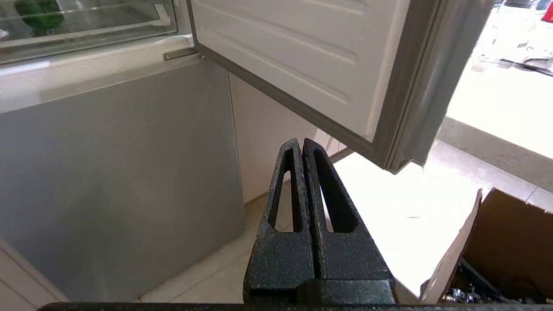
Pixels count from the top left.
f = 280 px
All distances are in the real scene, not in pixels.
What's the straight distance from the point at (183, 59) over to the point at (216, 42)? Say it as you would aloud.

Fifteen centimetres.

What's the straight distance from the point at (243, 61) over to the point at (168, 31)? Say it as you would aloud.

Twenty-eight centimetres.

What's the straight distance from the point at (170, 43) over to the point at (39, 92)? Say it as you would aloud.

Twenty-six centimetres.

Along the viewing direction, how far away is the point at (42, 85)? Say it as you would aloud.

Forty-nine centimetres.

